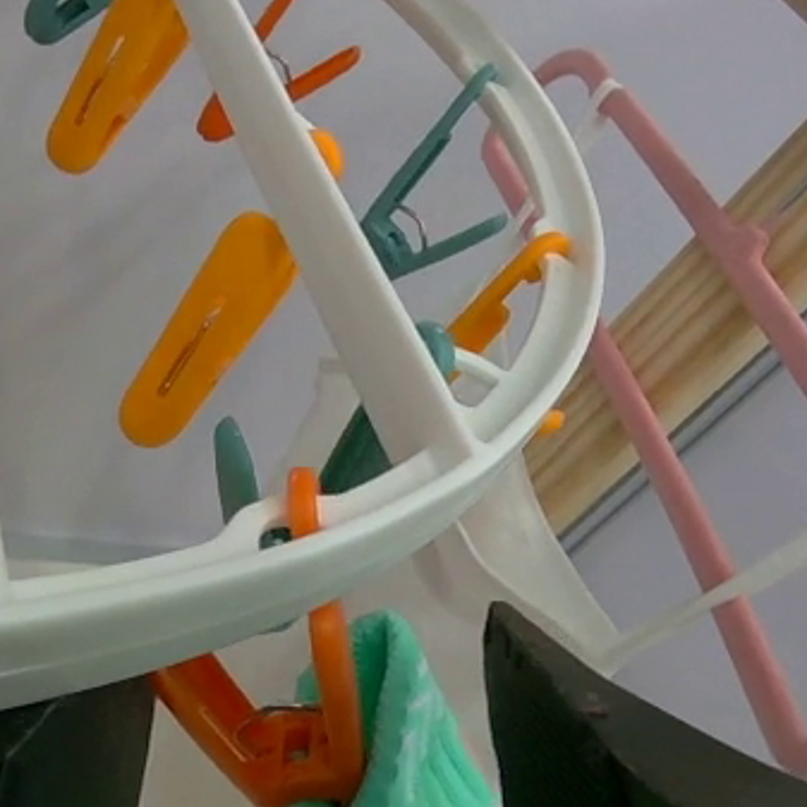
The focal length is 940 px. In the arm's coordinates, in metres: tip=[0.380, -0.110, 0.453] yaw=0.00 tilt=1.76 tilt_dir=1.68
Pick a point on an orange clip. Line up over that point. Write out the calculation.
Orange clip: at (300, 755)
Where the gripper would land: (310, 626)
Error right in the image ≈ -0.003 m
Error up in the image ≈ -0.027 m
Image right, in the arm's axes = (cos(yaw), sin(yaw)) = (cos(0.00), sin(0.00)) = (1.000, 0.000)
Image up, in the arm's axes = (-sin(yaw), cos(yaw)) = (0.000, 1.000)
Move = error right × image right + error up × image up = -0.003 × (1.000, 0.000) + (-0.027) × (0.000, 1.000) = (-0.003, -0.027) m
New position = tip + move = (0.380, -0.110) + (-0.003, -0.027) = (0.377, -0.137) m
Length of the move = √((-0.003)² + (-0.027)²) = 0.027 m
Lined up before the move (within 0.02 m)? 0.027 ≥ 0.02, so no
